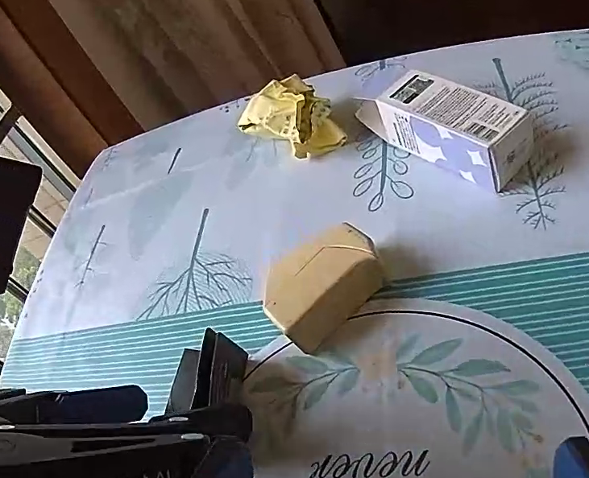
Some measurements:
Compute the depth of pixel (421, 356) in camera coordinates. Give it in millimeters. About 209 mm.
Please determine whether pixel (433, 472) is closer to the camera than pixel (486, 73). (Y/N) Y
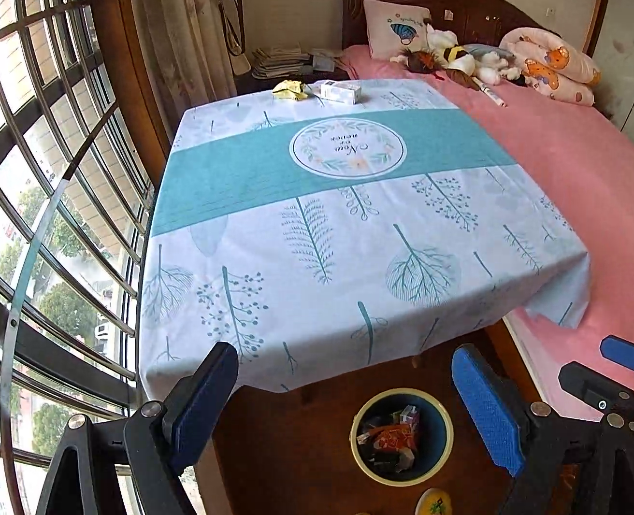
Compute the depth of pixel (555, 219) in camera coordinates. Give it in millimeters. About 380 mm.
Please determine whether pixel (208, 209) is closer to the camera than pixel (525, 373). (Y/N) Y
